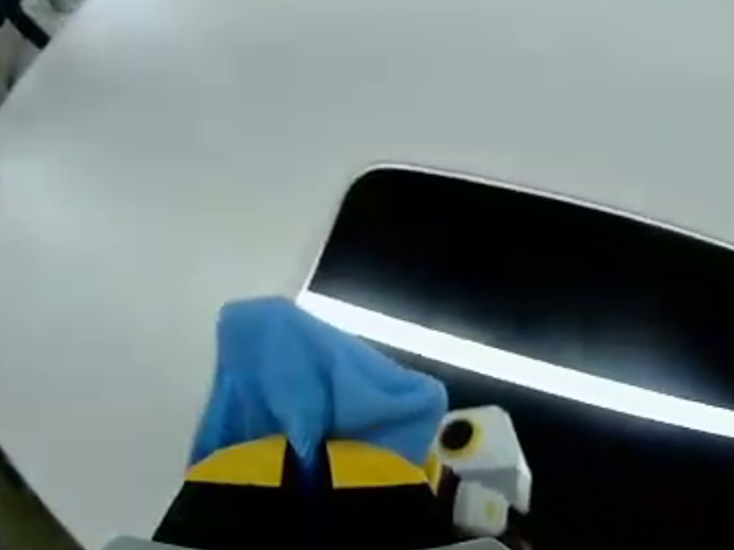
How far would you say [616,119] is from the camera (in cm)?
15.6

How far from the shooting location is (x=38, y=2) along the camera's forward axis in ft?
8.456

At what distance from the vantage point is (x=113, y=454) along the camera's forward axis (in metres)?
0.147

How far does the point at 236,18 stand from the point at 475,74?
0.187 m

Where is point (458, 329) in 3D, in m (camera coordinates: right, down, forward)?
(0.031, 0.018, 0.136)

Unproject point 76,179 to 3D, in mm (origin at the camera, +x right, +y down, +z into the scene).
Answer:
(-195, -65, 227)

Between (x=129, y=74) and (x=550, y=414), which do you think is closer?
(x=550, y=414)

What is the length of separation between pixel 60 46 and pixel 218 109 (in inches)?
15.38

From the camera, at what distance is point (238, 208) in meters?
0.181

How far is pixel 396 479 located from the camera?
3.45 inches

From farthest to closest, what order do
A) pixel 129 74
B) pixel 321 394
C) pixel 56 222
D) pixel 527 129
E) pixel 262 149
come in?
pixel 129 74 → pixel 56 222 → pixel 262 149 → pixel 527 129 → pixel 321 394

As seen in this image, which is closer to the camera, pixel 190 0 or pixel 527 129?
pixel 527 129

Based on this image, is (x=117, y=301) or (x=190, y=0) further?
(x=190, y=0)

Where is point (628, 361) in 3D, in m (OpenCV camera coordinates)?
(0.089, 0.029, 0.118)

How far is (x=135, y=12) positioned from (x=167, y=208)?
304 mm

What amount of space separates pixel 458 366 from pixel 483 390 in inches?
0.46

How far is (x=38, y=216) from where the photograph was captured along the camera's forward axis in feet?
0.741

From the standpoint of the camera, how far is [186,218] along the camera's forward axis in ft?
0.613

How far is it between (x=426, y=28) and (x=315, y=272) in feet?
0.501

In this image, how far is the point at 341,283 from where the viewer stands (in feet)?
0.498

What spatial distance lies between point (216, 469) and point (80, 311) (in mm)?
153

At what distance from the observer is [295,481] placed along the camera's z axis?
91 millimetres

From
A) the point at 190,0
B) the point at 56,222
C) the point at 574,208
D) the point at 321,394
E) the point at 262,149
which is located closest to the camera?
the point at 321,394
